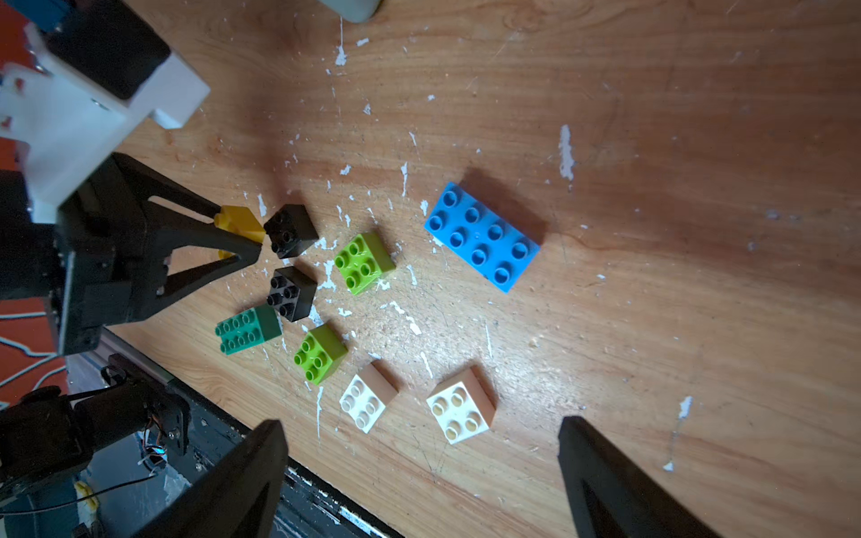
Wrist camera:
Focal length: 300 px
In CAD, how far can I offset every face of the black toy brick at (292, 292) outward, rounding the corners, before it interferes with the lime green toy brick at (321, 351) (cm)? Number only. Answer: 1.7
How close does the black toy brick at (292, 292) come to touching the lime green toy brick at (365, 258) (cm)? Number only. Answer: 4.5
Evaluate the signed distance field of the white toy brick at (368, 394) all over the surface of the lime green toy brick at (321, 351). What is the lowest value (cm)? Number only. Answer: 2.0
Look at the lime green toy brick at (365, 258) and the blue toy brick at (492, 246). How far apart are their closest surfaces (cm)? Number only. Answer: 4.3
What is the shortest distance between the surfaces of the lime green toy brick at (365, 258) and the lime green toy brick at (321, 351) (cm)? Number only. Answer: 5.4
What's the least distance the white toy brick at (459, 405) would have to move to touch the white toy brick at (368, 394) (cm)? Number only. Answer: 3.9
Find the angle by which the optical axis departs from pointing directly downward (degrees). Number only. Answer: 26
